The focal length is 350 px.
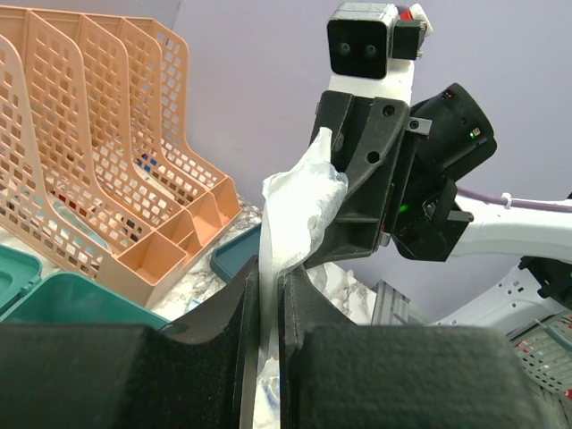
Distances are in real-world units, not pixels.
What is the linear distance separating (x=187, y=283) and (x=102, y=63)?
368 millimetres

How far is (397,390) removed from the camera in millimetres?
30

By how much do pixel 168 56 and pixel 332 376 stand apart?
73.0cm

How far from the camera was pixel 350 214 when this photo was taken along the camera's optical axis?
8.57 inches

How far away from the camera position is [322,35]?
0.685 metres

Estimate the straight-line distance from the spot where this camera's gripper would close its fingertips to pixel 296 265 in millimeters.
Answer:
26

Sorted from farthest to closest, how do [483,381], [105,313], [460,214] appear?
[105,313] → [460,214] → [483,381]

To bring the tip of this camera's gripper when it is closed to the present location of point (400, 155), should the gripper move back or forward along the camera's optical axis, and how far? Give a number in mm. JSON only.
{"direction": "forward", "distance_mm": 90}

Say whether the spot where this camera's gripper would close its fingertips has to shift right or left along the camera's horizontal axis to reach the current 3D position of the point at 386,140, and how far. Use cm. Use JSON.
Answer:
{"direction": "right", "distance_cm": 6.5}

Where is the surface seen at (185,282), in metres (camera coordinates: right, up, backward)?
(-0.176, -0.108, -0.594)

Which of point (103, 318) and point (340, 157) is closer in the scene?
point (340, 157)

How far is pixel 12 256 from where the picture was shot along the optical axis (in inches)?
14.79

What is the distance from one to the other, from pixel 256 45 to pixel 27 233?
547 millimetres

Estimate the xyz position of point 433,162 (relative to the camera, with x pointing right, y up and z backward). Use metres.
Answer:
(0.119, 0.047, -0.290)

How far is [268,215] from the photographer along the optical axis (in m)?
0.129

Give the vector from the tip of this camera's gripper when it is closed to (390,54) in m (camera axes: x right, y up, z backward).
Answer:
(0.075, 0.128, -0.083)

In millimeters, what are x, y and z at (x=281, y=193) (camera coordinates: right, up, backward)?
(-3, 10, -141)

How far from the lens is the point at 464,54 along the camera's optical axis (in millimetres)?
642

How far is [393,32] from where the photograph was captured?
0.723ft

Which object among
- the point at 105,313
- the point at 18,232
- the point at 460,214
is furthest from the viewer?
the point at 18,232

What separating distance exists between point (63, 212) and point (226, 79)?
44.6 cm

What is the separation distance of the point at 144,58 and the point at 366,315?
0.667m

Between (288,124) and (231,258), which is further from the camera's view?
(288,124)

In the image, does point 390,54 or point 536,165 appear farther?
point 536,165

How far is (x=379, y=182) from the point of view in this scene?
21.9 cm

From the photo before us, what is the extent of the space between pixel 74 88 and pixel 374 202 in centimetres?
44.2

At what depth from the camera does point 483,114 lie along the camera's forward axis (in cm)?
27.0
